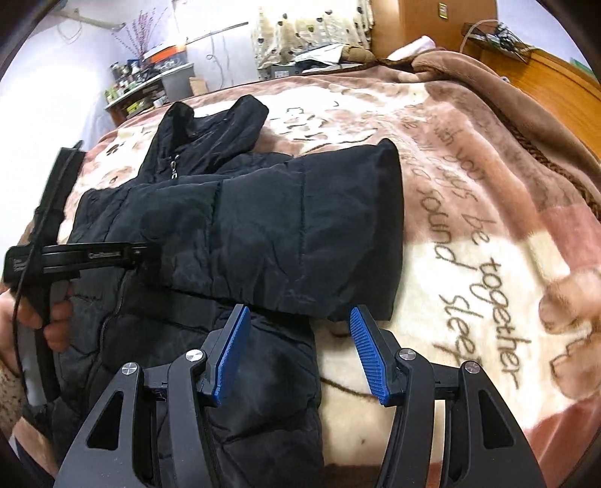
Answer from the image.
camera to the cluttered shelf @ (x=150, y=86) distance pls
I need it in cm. 120.9 cm
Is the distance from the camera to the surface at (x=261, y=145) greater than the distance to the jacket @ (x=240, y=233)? yes
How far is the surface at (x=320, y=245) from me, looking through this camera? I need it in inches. 6.9 in
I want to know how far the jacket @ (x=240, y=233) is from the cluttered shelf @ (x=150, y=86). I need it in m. 2.020 m
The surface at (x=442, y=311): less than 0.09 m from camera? no
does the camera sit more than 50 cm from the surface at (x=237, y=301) no
